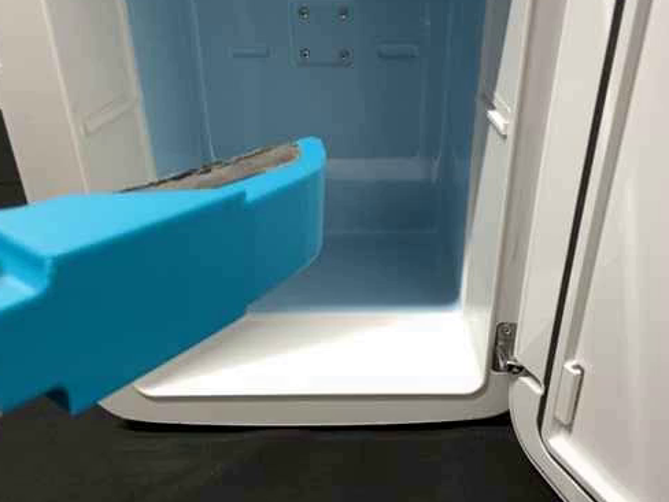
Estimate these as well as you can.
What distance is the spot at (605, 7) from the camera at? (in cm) 23.0 cm.
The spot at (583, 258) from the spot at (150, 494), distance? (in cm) 26.6 cm.
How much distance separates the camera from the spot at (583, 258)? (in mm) 266 mm.
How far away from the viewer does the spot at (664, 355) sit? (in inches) 9.5 in.
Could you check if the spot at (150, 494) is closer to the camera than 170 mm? No.
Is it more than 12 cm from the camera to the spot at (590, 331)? Yes.
